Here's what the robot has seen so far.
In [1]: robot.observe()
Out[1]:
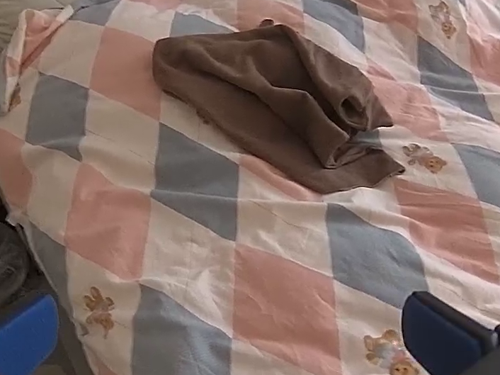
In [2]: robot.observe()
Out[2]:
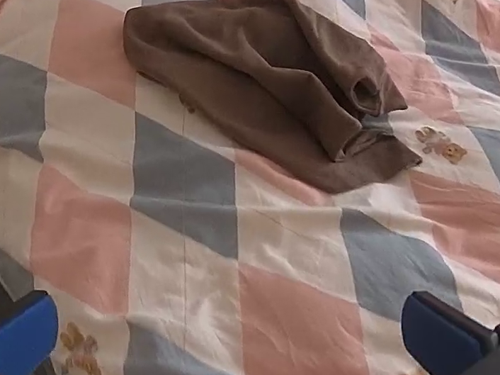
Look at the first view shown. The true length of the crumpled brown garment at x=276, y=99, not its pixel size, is 40 cm.
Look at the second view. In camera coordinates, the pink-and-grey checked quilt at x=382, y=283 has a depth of 54 cm.
